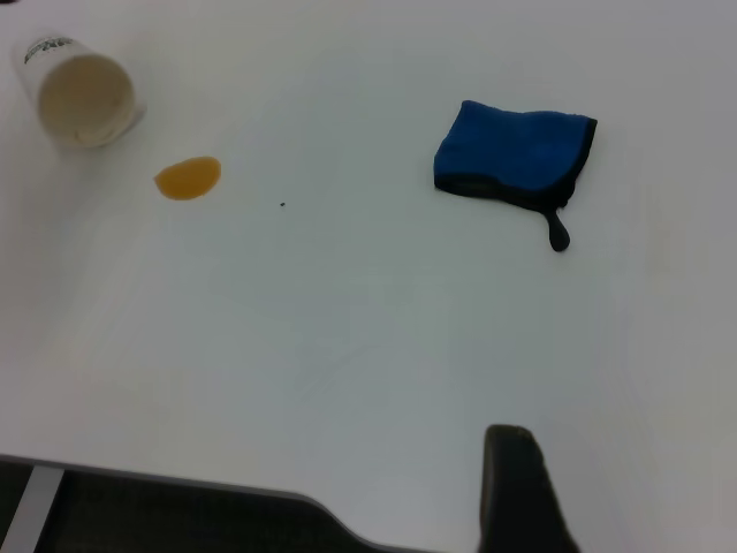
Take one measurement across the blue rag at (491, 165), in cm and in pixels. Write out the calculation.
Real span ≈ 11.7 cm
Opposite edges: (437, 153), (574, 184)
Span in the image = sqrt((574 - 437)^2 + (184 - 153)^2) = 140 px
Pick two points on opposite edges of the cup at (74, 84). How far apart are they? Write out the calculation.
Real span ≈ 7.9 cm
Opposite edges: (33, 105), (118, 63)
Span in the image = sqrt((118 - 33)^2 + (105 - 63)^2) = 95 px
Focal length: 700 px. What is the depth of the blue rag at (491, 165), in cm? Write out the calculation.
Depth = focal length * real span / span in the image = 700 * 11.7 / 140 = 58.5 cm
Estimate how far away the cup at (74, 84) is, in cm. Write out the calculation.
Depth = focal length * real span / span in the image = 700 * 7.9 / 95 = 58.2 cm
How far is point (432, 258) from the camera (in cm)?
56.2
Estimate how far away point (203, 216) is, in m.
0.60
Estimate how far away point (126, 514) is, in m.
0.51
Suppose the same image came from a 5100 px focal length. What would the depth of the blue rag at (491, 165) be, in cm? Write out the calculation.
Depth = focal length * real span / span in the image = 5100 * 11.7 / 140 = 426.2 cm
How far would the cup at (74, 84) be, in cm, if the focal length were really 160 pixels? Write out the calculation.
Depth = focal length * real span / span in the image = 160 * 7.9 / 95 = 13.3 cm
